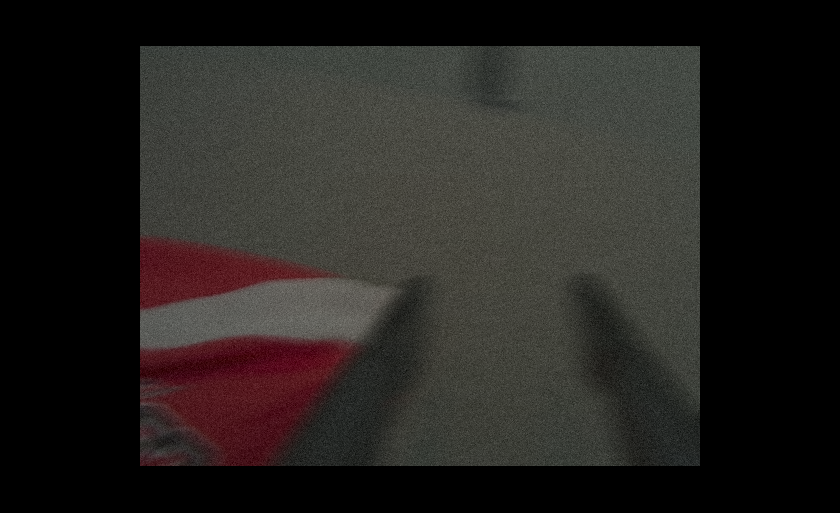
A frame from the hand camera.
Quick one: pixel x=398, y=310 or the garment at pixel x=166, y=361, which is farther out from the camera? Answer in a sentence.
Of the garment at pixel x=166, y=361 and pixel x=398, y=310, the one sitting further away is the garment at pixel x=166, y=361.

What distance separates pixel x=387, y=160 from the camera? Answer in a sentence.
Looking through the camera, pixel x=387, y=160 is about 24.4 centimetres away.

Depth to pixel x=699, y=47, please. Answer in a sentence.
Looking through the camera, pixel x=699, y=47 is about 44.5 centimetres away.

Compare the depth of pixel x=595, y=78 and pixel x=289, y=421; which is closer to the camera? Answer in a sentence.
In the depth comparison of pixel x=595, y=78 and pixel x=289, y=421, the closer one is pixel x=289, y=421.

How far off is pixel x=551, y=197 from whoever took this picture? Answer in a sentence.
In this image, the depth of pixel x=551, y=197 is roughly 21.8 centimetres.

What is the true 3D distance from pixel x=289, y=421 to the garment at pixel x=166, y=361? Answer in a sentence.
Pixel x=289, y=421 and the garment at pixel x=166, y=361 sit about 4.7 centimetres from each other.

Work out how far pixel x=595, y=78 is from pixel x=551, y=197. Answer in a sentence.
Taking depth into account, pixel x=595, y=78 and pixel x=551, y=197 are 44.4 centimetres apart.

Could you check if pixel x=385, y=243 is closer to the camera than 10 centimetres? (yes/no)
No

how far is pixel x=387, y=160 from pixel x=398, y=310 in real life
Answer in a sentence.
The direct distance between pixel x=398, y=310 and pixel x=387, y=160 works out to 17.0 centimetres.

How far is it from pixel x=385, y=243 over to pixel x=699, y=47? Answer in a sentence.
As the crow flies, pixel x=385, y=243 to pixel x=699, y=47 is 57.2 centimetres.

